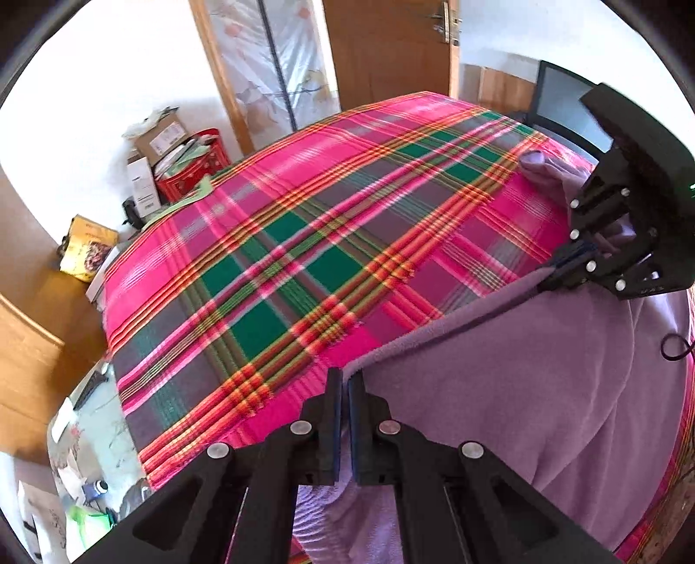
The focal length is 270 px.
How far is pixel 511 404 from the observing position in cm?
12.4

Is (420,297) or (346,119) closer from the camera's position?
(420,297)

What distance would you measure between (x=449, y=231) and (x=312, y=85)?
1.694 metres

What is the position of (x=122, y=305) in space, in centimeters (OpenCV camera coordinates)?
(-26.0, 0.1, 23.1)

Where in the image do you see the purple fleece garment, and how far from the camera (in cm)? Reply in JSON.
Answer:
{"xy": [521, 391], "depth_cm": 12.8}

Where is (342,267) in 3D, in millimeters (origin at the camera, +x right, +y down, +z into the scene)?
(-2, -30, 213)

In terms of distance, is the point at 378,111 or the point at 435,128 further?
the point at 378,111

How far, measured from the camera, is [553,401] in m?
0.116

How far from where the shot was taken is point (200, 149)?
2.367 ft

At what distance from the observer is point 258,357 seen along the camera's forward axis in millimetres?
183

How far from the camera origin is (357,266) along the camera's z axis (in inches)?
8.34

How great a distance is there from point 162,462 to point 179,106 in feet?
3.916

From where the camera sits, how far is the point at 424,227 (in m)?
0.226

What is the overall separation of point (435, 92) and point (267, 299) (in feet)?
3.456

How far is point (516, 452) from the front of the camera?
105mm

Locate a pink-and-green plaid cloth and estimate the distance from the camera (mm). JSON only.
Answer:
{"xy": [304, 243], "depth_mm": 233}

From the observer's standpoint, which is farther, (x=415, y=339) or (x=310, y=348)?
(x=310, y=348)

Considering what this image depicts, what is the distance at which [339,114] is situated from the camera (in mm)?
390

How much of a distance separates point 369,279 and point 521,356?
0.409 ft
